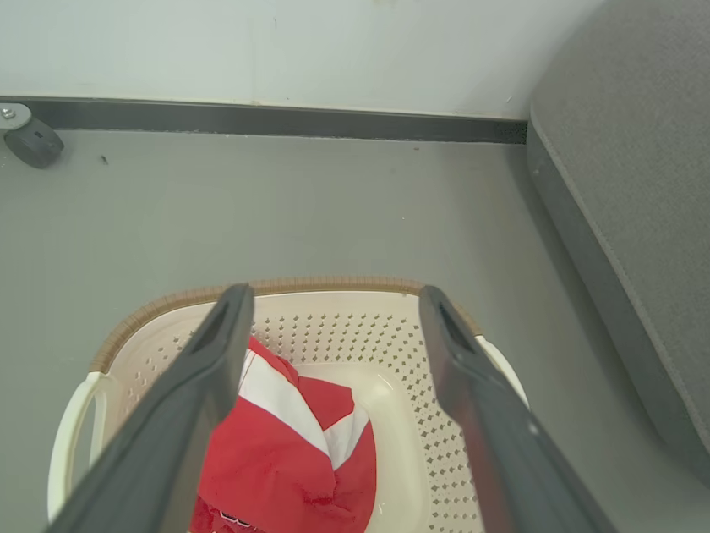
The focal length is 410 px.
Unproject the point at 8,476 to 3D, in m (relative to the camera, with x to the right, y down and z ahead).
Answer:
(-0.314, 0.190, 0.335)

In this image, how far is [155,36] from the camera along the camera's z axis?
19.15 inches

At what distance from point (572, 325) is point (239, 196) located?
487 mm

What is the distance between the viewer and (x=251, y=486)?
331mm

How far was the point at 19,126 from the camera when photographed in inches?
18.52

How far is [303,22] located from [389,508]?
0.558 m

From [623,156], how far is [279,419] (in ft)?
1.501

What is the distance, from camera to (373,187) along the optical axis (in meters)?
0.624

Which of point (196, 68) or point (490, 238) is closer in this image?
point (196, 68)

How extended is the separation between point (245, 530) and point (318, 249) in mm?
329

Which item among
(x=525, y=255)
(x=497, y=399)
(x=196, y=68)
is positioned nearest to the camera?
(x=497, y=399)

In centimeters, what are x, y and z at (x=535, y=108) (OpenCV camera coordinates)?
(25.5, -22.3, 59.9)

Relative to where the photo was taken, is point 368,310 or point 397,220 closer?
point 368,310

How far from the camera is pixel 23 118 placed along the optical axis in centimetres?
47.6

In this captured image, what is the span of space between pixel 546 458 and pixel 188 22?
56.7cm

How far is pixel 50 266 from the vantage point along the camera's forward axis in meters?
0.448

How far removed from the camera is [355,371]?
1.487 feet

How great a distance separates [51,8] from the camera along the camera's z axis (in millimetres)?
435

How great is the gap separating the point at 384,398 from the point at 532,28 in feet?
1.721

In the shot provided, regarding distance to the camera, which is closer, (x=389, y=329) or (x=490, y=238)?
(x=389, y=329)

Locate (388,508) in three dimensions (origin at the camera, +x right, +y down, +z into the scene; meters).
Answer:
(0.033, 0.238, 0.392)

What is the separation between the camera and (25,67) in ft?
1.577

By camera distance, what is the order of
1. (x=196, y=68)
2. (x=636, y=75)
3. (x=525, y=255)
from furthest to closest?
(x=525, y=255), (x=196, y=68), (x=636, y=75)
